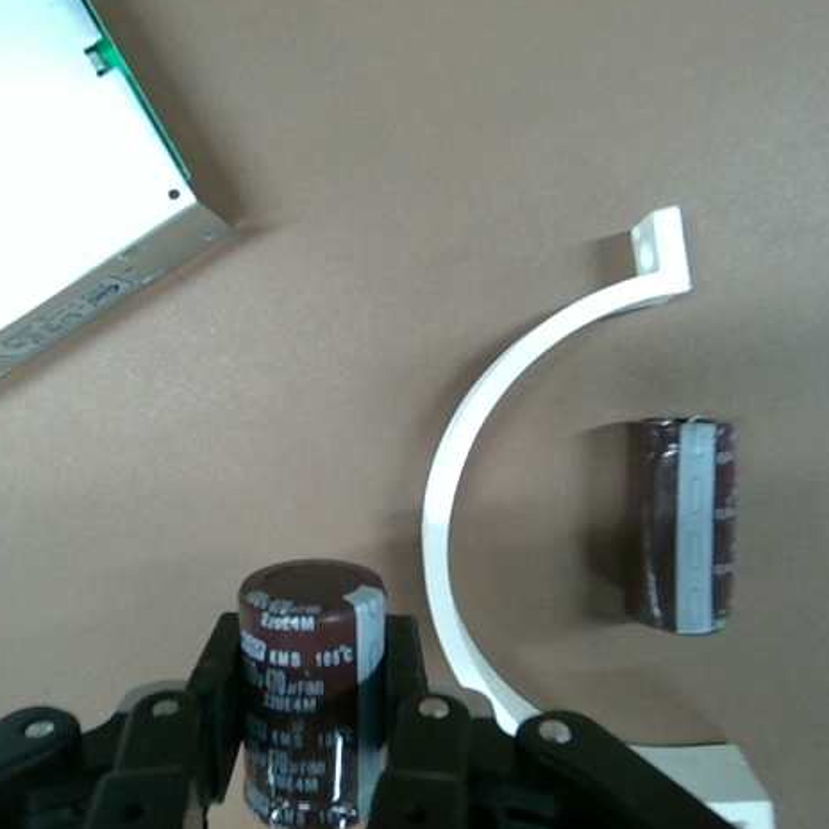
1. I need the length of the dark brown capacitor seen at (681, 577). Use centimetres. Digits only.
6.2
